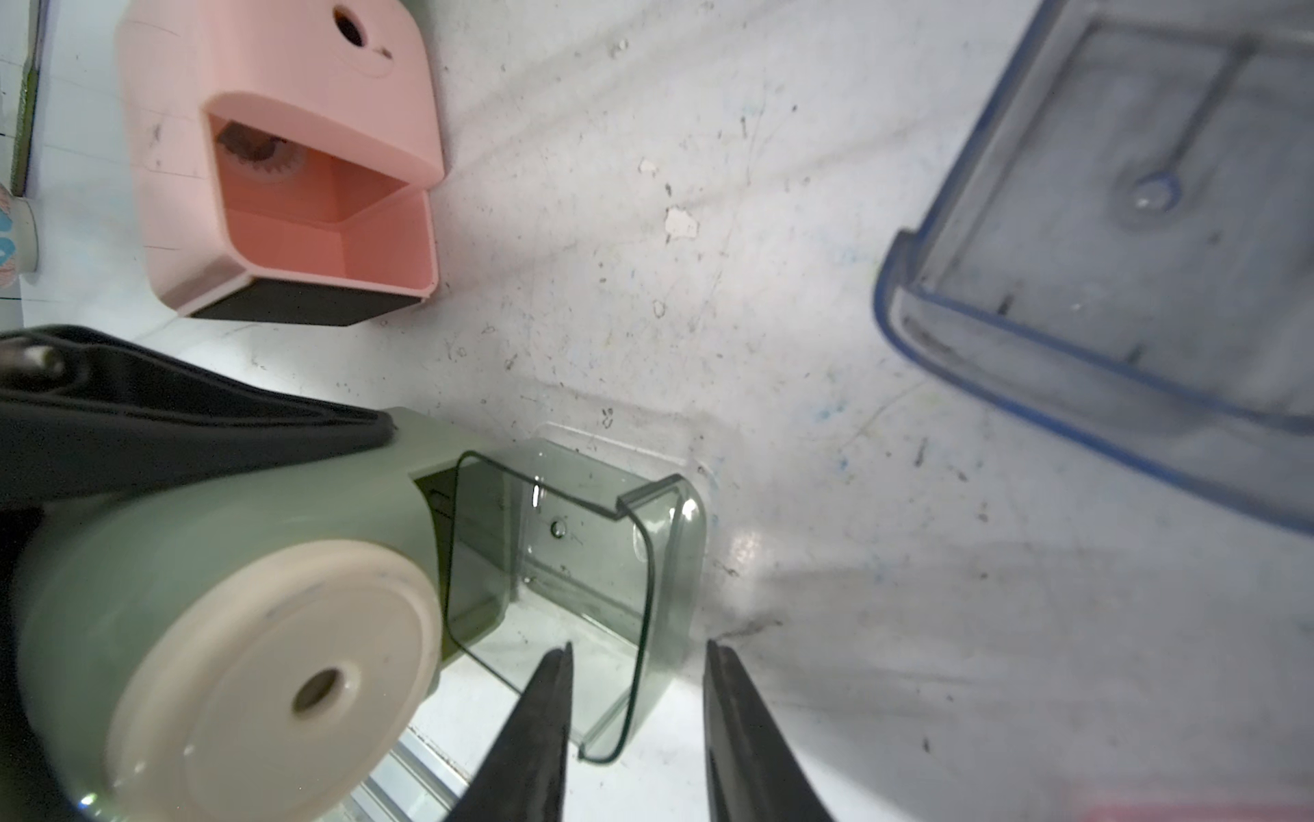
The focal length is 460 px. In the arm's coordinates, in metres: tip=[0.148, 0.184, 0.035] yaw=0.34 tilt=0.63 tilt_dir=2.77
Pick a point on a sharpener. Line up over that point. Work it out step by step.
Sharpener: at (234, 569)
Going straight down, the gripper lands at: (676, 632)
Gap right in the picture ≈ -0.051 m
Gap up in the picture ≈ 0.027 m
Picture right, in the arm's axes = (cos(yaw), sin(yaw)) = (cos(0.34), sin(0.34)) = (0.943, 0.333)
Picture up, in the arm's axes = (-sin(yaw), cos(yaw)) = (-0.333, 0.943)
Move = gap right × picture right + gap up × picture up = -0.051 × (0.943, 0.333) + 0.027 × (-0.333, 0.943) = (-0.057, 0.008) m
Target = tip + move = (0.148, 0.184) + (-0.057, 0.008) = (0.091, 0.192) m
Distance to move = √((-0.057)² + 0.008²) = 0.058 m
Lined up before the move (within 0.02 m)? 0.058 ≥ 0.02, so no
